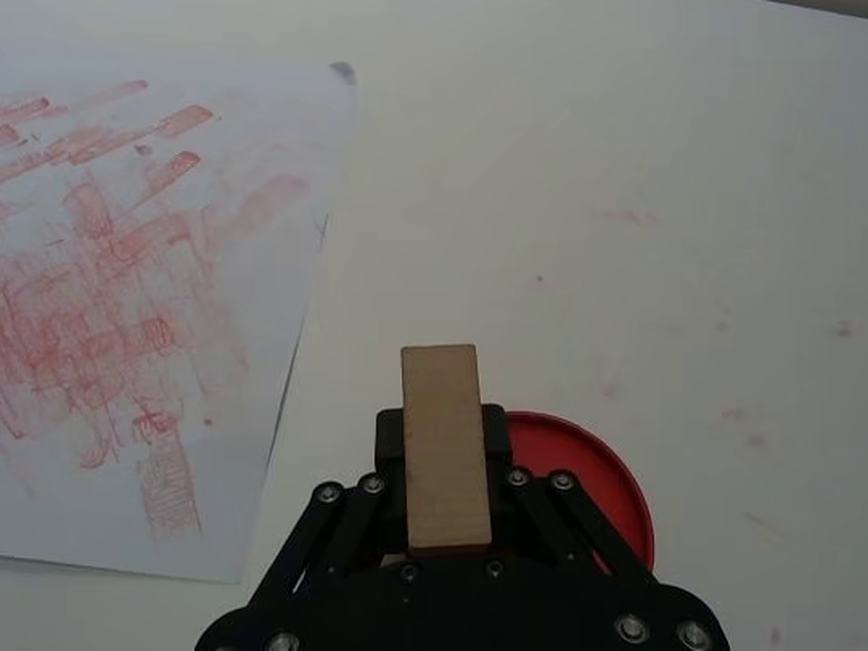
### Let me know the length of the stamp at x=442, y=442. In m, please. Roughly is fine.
A ruler laid along the stamp at x=442, y=442 would read about 0.04m.

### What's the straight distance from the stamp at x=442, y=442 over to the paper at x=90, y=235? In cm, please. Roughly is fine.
A straight line from the stamp at x=442, y=442 to the paper at x=90, y=235 would be 15cm long.

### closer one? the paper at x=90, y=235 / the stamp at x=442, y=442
Of the paper at x=90, y=235 and the stamp at x=442, y=442, the camera is closer to the stamp.

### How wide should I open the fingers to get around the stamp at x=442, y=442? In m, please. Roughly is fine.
The estimated width of the stamp at x=442, y=442 is 0.02m.

